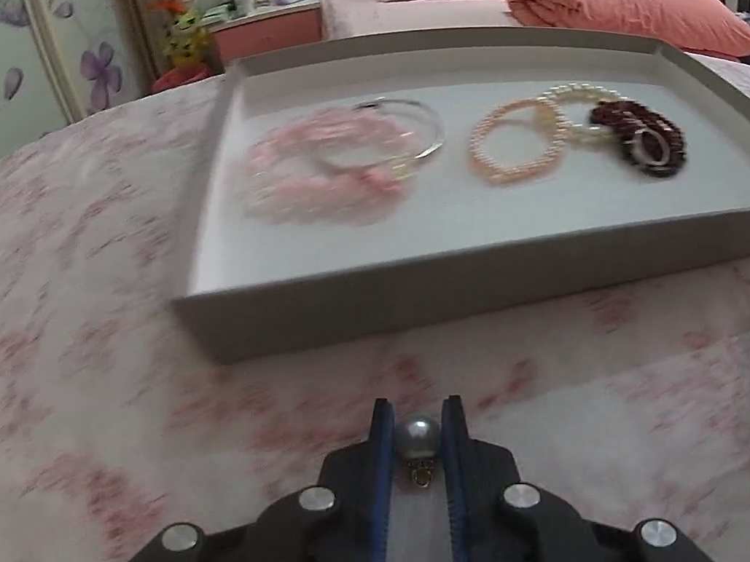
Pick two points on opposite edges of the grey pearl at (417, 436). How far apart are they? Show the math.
Actual size ≈ 1.3 cm
Edge pixels: (417, 414), (417, 459)
Size in pixels = 459 - 414 = 45 px
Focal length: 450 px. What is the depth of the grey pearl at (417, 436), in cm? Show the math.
Distance = focal length × actual size / size in pixels = 450 × 1.3 / 45 = 13.0 cm
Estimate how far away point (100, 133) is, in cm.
27.3
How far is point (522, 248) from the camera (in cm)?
12.7
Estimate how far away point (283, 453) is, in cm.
12.3
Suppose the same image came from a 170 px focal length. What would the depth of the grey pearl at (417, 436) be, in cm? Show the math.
Distance = focal length × actual size / size in pixels = 170 × 1.3 / 45 = 4.9 cm
